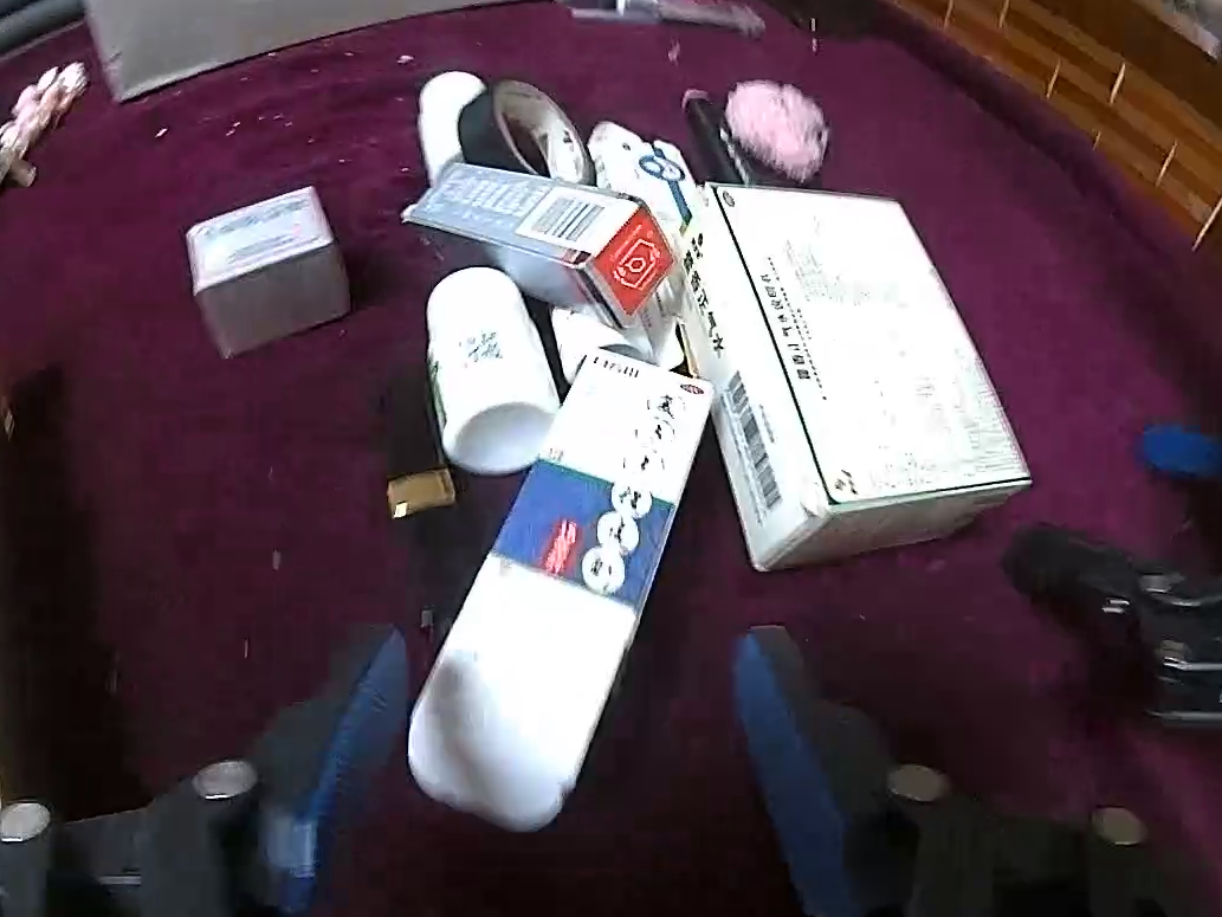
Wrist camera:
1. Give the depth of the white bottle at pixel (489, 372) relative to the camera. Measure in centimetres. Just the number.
19.3
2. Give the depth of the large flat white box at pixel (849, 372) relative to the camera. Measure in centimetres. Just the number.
17.3
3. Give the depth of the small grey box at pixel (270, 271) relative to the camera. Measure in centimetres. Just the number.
20.9
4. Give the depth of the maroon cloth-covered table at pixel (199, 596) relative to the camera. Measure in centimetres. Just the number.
17.9
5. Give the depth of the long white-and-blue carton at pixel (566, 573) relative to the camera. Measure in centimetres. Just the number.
15.4
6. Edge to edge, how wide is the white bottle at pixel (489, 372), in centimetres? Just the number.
3.4
